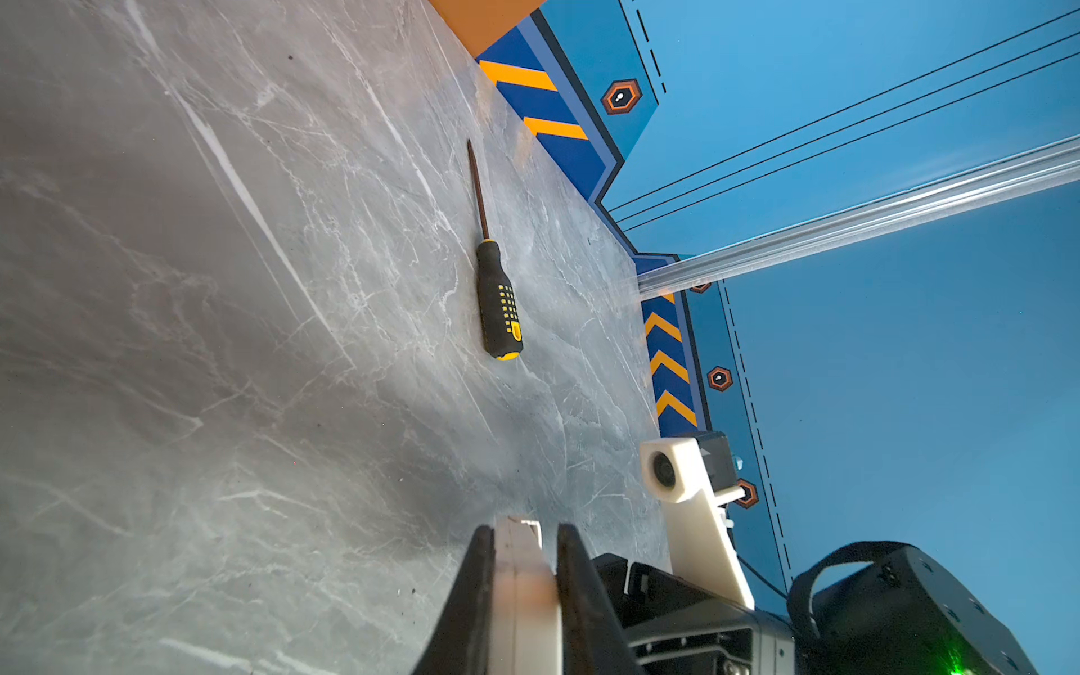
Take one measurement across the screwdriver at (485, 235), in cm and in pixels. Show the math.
True span ≈ 19.4 cm
Opposite edges: (469, 140), (506, 360)
Span in pixels = √((506 − 469)² + (360 − 140)²) = 223 px
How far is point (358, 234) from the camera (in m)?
0.225
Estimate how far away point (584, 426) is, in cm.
42.7
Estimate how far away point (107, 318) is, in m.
0.131
